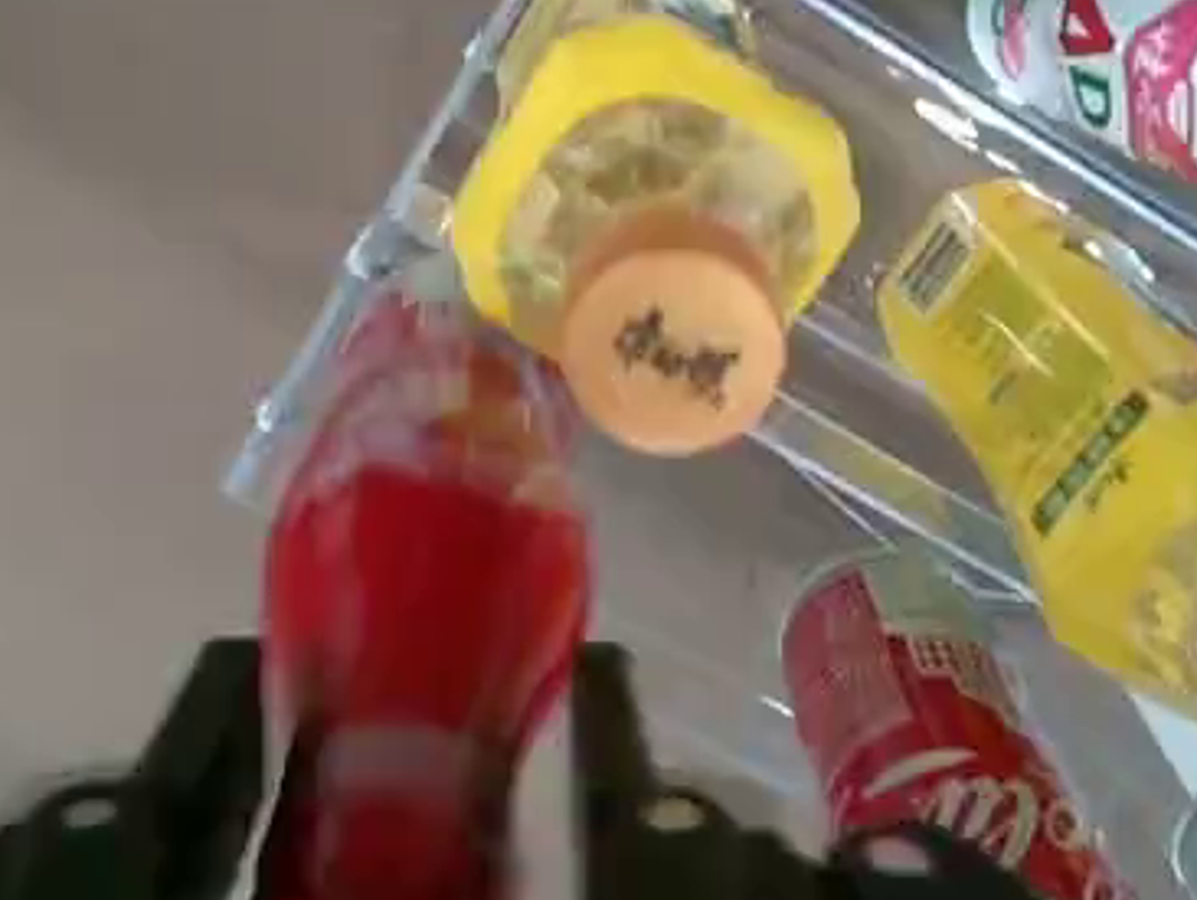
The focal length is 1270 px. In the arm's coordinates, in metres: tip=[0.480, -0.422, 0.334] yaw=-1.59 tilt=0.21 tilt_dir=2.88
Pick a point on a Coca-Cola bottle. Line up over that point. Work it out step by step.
Coca-Cola bottle: at (420, 620)
Spot straight below the gripper: (419, 704)
Gap right in the picture ≈ 0.002 m
Gap up in the picture ≈ 0.017 m
Picture right, in the arm's axes = (cos(yaw), sin(yaw)) = (cos(-1.59), sin(-1.59)) = (-0.019, -1.000)
Picture up, in the arm's axes = (-sin(yaw), cos(yaw)) = (1.000, -0.019)
Move = gap right × picture right + gap up × picture up = 0.002 × (-0.019, -1.000) + 0.017 × (1.000, -0.019) = (0.017, -0.002) m
Goal = tip + move = (0.480, -0.422) + (0.017, -0.002) = (0.497, -0.424) m
Length of the move = √(0.017² + (-0.002)²) = 0.017 m
Lined up to begin with (within 0.02 m)? 0.017 < 0.02, so yes
